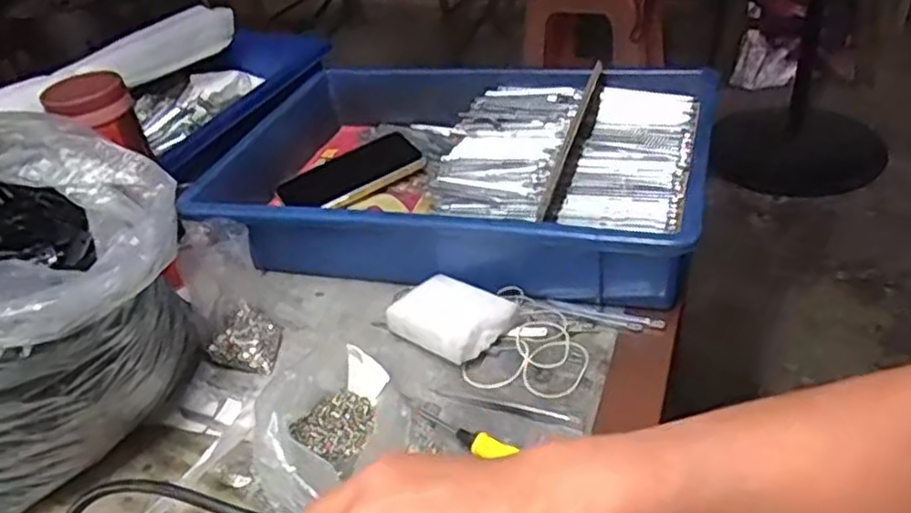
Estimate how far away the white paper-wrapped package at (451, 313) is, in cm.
53.6
